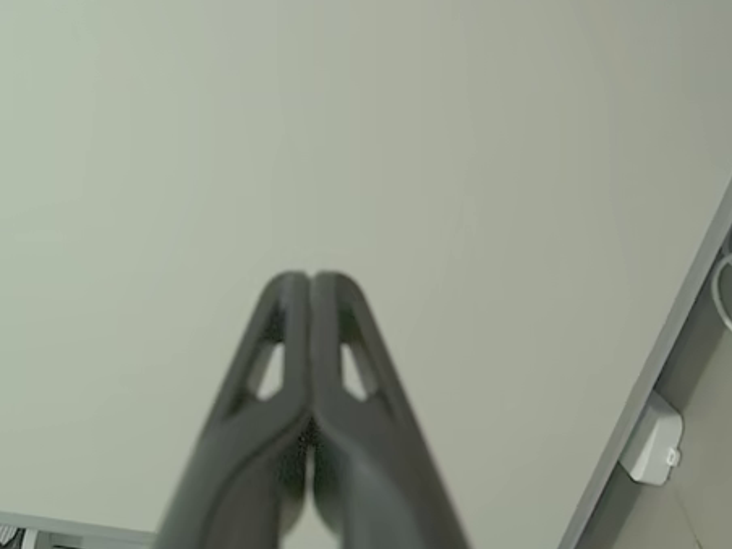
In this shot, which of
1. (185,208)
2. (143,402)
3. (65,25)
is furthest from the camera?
(143,402)

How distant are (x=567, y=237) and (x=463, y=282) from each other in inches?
4.42

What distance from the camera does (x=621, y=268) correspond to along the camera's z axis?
829 mm

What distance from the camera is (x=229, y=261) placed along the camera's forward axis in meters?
0.797

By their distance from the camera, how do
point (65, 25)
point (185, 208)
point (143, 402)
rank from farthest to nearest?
point (143, 402), point (185, 208), point (65, 25)

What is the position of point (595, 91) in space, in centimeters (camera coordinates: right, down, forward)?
(20.6, -16.6, 72.9)

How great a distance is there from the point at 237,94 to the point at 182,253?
17.7cm

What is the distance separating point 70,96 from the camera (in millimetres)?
699

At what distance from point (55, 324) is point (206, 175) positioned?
0.242m

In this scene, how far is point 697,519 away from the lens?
2.929 ft

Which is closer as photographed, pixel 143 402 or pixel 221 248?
pixel 221 248

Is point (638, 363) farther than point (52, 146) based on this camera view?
Yes

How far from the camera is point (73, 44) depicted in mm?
676

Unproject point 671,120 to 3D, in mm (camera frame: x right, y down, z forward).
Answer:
(281, -143, 749)

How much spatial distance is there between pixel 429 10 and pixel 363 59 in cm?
7.0

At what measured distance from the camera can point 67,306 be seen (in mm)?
813

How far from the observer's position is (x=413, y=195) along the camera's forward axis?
77.1 cm

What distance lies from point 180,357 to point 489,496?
0.418m

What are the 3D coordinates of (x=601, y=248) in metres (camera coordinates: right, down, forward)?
(0.235, -0.026, 0.815)

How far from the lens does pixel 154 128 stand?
721mm

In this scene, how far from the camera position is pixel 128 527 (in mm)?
981

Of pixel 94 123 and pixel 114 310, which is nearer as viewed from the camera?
pixel 94 123

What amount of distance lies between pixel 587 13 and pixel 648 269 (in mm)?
278
